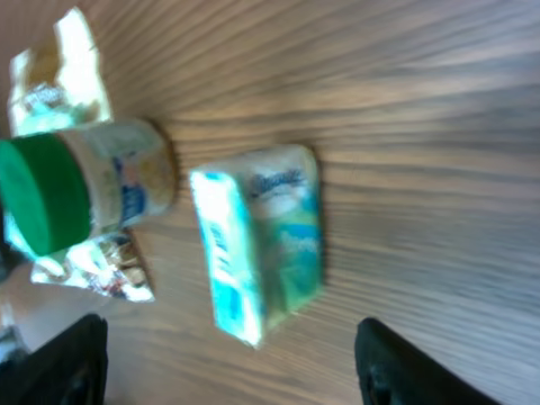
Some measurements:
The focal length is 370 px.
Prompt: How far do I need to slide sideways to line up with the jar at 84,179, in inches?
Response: left by 3.2 inches

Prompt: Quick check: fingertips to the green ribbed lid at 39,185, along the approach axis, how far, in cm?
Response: 8.8 centimetres

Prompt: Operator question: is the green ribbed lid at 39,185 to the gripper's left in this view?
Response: yes

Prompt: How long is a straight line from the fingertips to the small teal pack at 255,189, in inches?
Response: 2.2 inches

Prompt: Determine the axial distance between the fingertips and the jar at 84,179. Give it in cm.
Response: 10.2 centimetres

